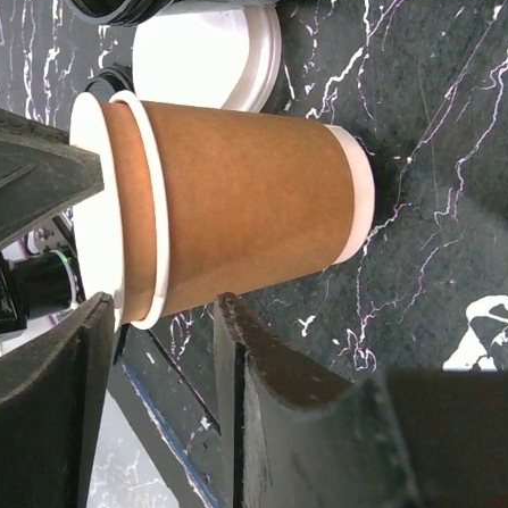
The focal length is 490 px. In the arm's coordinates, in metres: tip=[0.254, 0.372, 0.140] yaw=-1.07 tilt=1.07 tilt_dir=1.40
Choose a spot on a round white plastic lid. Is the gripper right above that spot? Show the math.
Round white plastic lid: pixel (207, 55)
Spot straight below the gripper: (283, 265)
Offset right in the image ≈ -0.094 m
Offset up in the image ≈ 0.079 m
Image right, in the arm's axes = (cos(yaw), sin(yaw)) = (cos(-1.07), sin(-1.07)) = (0.480, -0.877)
Image up, in the arm's axes = (-sin(yaw), cos(yaw)) = (0.877, 0.480)
Move = offset right × image right + offset up × image up = -0.094 × (0.480, -0.877) + 0.079 × (0.877, 0.480) = (0.024, 0.120) m
New position = tip + move = (0.254, 0.372) + (0.024, 0.120) = (0.278, 0.492) m
Length of the move = √(0.024² + 0.120²) = 0.122 m
Lined up (within 0.02 m)? 0.122 ≥ 0.02, so no
